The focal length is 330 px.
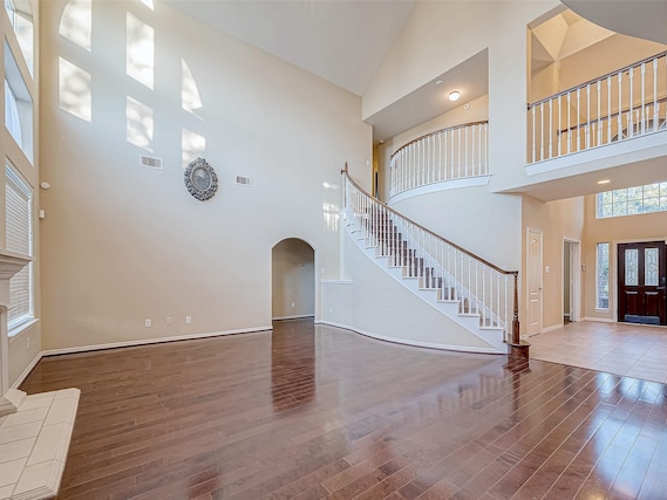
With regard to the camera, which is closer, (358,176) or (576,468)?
(576,468)

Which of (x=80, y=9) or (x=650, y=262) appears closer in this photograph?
(x=80, y=9)

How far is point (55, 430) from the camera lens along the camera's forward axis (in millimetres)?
2629

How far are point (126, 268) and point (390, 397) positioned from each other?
457 centimetres

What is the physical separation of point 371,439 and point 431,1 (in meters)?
8.12

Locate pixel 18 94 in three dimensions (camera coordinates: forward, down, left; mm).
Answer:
(4222, -1914, 3863)

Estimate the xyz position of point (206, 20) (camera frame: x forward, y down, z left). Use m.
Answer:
(6.31, -4.29, 2.35)

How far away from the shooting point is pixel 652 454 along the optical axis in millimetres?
2208

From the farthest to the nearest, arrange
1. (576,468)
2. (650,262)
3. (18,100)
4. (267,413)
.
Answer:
(650,262) > (18,100) > (267,413) > (576,468)

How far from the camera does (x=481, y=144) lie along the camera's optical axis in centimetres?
618

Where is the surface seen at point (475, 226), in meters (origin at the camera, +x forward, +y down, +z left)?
(6.08, -0.43, -2.63)

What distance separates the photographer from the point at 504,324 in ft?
16.6

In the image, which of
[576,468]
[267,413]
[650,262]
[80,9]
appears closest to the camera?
[576,468]

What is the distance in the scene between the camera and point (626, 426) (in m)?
2.62

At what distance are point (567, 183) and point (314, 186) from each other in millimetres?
4808

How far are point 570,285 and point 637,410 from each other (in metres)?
6.27

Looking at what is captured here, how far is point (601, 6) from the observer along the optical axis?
9.69ft

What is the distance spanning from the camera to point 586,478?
1976 mm

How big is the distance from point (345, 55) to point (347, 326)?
241 inches

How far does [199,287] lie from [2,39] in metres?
3.97

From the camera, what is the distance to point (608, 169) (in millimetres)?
4335

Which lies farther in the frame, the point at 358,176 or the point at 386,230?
the point at 358,176

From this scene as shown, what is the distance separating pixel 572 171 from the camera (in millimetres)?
4606
